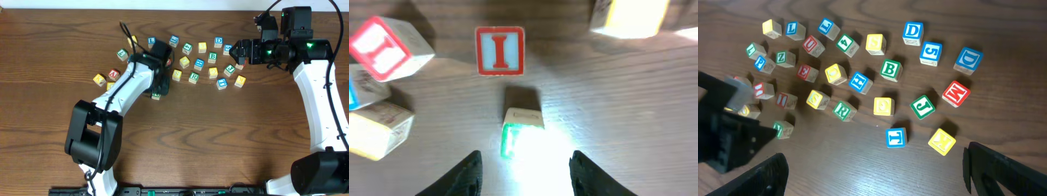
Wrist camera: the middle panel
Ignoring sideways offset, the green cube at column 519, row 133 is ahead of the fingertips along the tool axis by 3.1 cm.
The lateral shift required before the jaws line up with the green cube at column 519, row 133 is 0.3 cm to the left.
